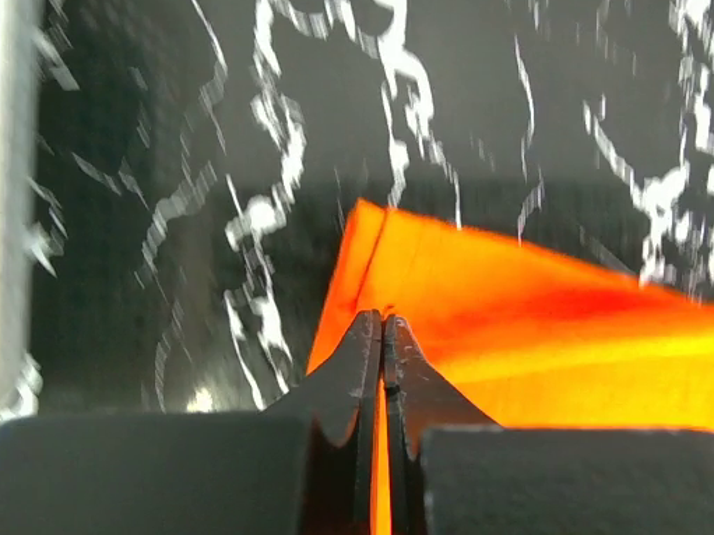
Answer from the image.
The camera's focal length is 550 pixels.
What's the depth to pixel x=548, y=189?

213 millimetres

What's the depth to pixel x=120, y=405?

198 millimetres

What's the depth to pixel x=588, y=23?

219 millimetres

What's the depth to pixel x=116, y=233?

202 millimetres

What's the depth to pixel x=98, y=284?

200 millimetres

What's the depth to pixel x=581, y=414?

204 millimetres

